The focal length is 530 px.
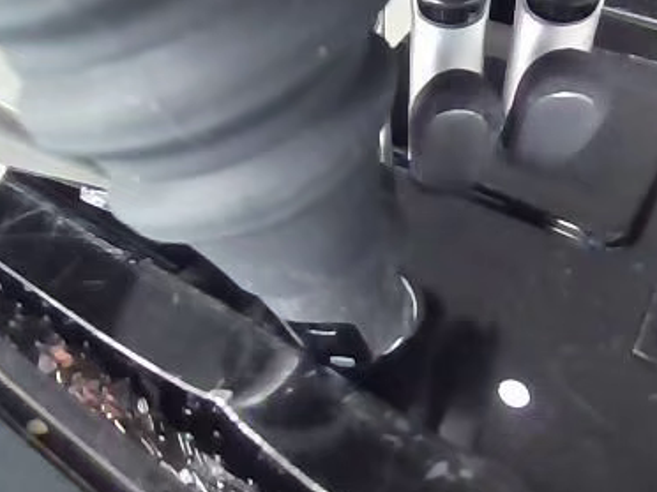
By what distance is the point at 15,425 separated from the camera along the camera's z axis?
0.125 metres

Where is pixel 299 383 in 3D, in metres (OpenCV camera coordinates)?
(-0.006, 0.027, 0.104)

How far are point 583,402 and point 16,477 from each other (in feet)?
0.405

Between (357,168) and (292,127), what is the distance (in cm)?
1.1

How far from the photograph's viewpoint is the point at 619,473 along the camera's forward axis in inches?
4.22

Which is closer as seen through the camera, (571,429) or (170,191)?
(170,191)

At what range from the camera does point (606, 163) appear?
0.180 meters

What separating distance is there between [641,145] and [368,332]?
14.2cm

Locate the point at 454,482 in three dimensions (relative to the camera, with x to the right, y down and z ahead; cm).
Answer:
(2.1, 4.0, 8.9)

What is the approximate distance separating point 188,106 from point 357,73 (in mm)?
18

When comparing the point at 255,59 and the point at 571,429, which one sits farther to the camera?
the point at 571,429

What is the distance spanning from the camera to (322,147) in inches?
2.22

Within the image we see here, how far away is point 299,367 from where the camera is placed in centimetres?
10.6

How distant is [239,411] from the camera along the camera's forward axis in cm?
10.1

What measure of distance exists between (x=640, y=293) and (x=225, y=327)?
0.101 meters

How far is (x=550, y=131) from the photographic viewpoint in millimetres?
109

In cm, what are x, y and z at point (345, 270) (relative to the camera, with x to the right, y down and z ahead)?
(0.3, 0.4, 7.8)

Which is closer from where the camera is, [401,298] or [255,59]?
[255,59]

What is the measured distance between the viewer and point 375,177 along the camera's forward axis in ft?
0.223

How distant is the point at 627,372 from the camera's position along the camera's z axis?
0.384 ft
